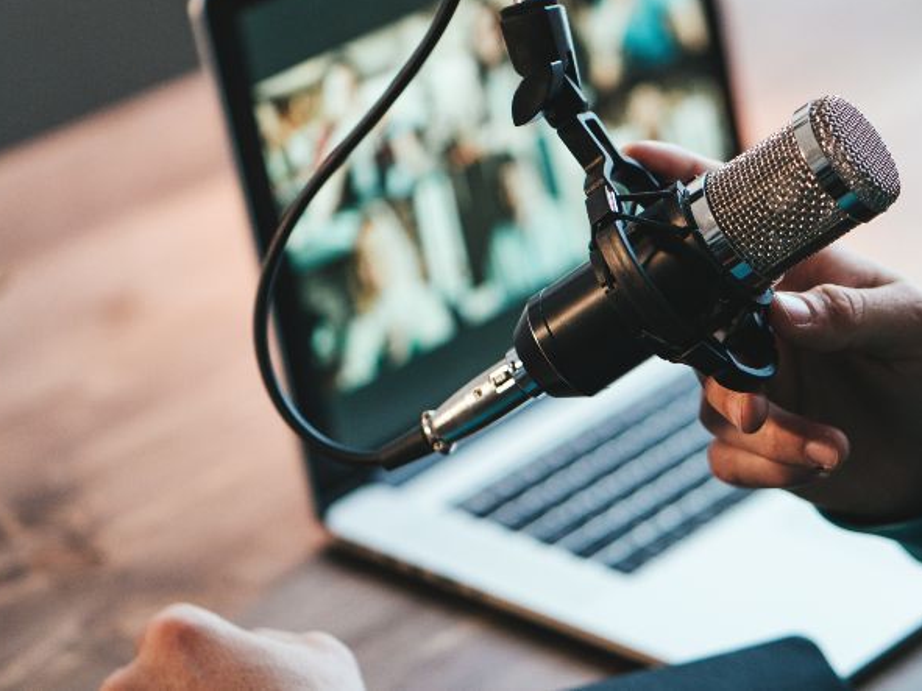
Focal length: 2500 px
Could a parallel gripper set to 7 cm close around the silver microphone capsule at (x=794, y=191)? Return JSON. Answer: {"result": true}
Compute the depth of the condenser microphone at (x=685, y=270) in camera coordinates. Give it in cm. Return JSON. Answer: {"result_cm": 87}
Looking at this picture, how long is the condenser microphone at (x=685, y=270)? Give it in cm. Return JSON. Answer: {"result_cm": 21}
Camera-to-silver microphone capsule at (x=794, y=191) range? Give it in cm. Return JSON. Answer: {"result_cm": 86}
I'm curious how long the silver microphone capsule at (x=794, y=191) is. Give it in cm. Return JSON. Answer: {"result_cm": 7}
